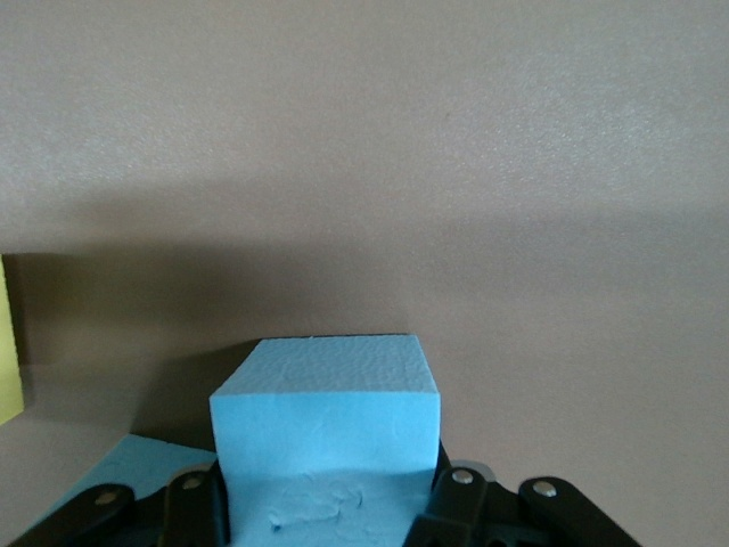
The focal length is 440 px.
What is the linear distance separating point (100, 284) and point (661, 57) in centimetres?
22.5

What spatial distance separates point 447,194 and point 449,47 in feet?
0.170

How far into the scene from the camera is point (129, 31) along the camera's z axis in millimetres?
155

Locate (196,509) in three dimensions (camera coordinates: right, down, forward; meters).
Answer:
(-0.039, 0.053, 0.099)

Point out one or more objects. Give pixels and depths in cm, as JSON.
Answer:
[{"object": "light blue block", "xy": [326, 439], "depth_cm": 10.8}]

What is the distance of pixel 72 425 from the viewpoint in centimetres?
17.8

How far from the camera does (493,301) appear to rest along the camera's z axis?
0.170 m

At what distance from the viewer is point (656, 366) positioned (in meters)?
0.176

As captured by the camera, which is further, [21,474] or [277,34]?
[21,474]

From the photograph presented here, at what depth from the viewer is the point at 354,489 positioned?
0.110 meters

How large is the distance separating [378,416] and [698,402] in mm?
151

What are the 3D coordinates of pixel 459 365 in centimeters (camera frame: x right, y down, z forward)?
(3.6, 3.5, 17.4)

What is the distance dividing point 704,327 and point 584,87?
0.106m

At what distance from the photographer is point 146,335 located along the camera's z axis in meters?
0.171

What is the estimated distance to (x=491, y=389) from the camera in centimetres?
17.6

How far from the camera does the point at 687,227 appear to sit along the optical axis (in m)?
0.167

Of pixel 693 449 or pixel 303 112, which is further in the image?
pixel 693 449
